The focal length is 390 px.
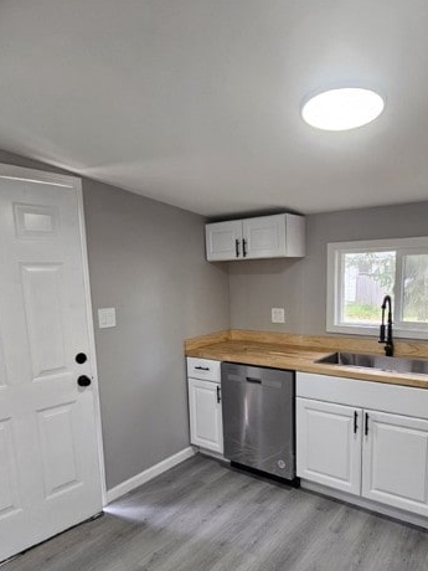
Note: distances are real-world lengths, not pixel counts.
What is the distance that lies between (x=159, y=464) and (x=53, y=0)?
8.98 ft

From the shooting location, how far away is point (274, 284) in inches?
131

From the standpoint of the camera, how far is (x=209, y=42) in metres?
1.32

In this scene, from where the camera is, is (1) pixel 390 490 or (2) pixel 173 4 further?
(1) pixel 390 490

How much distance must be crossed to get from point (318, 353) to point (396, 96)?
6.11 feet

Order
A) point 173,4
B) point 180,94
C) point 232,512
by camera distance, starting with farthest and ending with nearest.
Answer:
point 232,512 → point 180,94 → point 173,4

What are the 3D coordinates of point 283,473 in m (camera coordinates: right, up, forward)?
(0.50, -1.34, 2.58)

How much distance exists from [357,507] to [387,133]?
2179 millimetres

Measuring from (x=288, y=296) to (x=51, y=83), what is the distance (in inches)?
87.3

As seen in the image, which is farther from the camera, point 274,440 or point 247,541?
point 274,440

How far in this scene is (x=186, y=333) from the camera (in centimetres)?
318

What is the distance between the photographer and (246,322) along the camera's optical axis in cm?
353

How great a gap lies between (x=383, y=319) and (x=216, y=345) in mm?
1395

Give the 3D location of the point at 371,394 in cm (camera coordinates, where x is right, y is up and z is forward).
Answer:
(94, -65, 218)

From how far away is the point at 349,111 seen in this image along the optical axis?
1.47m

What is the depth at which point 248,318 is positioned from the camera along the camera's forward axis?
3512 millimetres

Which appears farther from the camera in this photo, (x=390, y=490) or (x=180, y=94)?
(x=390, y=490)

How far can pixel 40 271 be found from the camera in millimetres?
2266

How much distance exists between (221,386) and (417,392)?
54.9 inches

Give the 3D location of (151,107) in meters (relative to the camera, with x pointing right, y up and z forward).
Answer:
(-0.24, 0.70, 1.70)

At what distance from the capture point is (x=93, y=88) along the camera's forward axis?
160cm

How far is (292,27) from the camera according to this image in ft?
4.03

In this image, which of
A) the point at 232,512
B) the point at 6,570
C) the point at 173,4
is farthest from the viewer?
the point at 232,512
